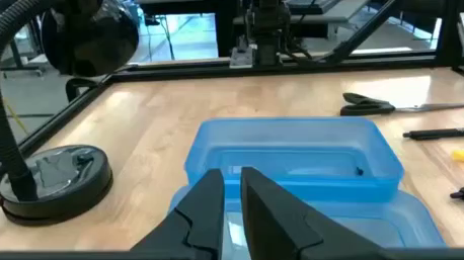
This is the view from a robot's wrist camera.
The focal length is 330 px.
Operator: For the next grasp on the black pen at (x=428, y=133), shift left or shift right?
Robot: Right, that's it.
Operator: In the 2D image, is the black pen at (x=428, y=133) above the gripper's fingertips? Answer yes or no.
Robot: Yes.
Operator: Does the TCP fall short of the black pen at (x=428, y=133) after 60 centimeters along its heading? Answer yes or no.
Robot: no
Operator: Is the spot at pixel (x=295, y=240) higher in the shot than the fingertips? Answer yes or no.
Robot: No.
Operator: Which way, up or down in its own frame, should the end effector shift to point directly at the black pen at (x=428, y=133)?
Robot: Move the gripper down.
